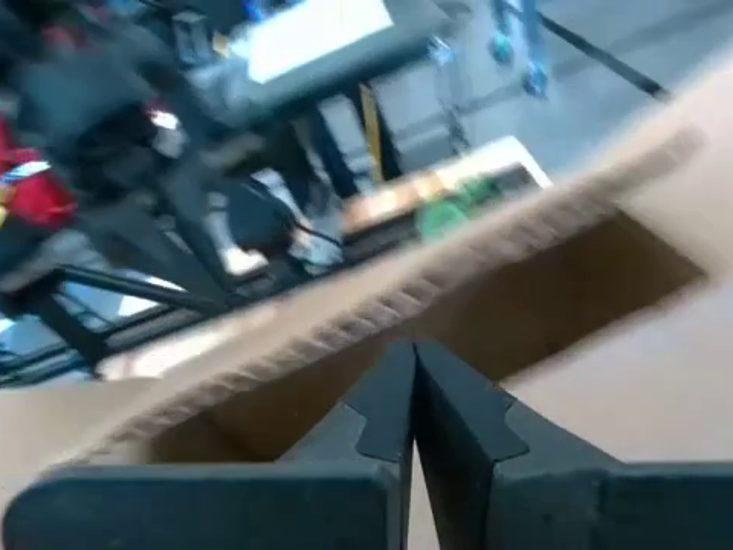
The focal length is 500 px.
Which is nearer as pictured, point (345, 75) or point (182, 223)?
point (182, 223)

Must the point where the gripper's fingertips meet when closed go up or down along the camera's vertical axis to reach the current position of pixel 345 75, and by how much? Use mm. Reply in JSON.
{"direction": "up", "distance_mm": 399}

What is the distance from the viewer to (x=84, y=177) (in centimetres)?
25.6

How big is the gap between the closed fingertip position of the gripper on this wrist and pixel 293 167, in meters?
0.96

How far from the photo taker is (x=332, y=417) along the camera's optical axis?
68 millimetres

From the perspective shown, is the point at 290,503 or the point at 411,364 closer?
the point at 290,503

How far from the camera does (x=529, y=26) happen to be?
2686mm

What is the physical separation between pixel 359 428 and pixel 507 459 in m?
0.02

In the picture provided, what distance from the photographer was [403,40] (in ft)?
3.01

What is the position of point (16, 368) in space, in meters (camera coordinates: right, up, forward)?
(-0.628, -0.168, 0.876)

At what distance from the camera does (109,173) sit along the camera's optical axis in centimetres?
26.0

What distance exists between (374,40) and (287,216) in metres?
0.46

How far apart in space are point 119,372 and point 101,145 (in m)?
0.63

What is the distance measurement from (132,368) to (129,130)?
0.62 m

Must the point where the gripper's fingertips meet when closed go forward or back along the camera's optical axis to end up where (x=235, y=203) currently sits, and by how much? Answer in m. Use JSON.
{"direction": "forward", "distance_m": 0.553}

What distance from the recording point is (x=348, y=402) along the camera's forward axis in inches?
2.85

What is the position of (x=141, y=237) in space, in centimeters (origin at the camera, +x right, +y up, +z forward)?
(-12.0, 2.0, 26.2)

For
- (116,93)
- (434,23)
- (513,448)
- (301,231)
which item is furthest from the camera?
(434,23)

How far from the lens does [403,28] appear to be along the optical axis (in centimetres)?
93.6

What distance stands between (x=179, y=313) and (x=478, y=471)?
0.82m

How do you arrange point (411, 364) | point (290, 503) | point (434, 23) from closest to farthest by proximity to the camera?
point (290, 503) < point (411, 364) < point (434, 23)

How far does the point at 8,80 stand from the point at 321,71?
750 mm

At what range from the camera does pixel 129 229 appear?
259 millimetres

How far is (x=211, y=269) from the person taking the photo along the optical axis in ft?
0.89

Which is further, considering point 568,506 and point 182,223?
point 182,223

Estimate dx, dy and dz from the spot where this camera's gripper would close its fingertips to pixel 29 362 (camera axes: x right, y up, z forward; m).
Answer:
(-0.611, -0.137, 0.764)

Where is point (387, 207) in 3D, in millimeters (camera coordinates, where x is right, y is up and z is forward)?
(34, 113, 823)
